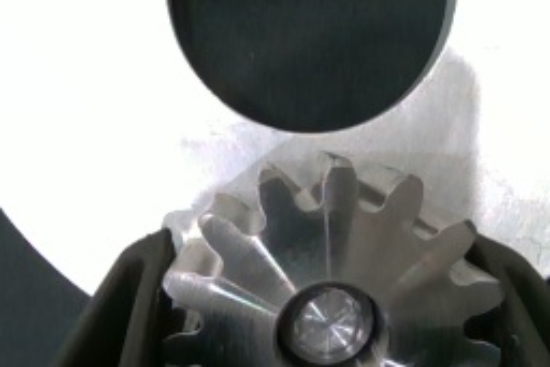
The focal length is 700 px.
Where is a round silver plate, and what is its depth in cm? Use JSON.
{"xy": [104, 140], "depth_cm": 12.6}
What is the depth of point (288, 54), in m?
0.129
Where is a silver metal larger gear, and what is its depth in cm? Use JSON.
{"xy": [334, 290], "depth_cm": 10.1}
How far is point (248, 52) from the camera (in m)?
0.129
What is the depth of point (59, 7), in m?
0.122
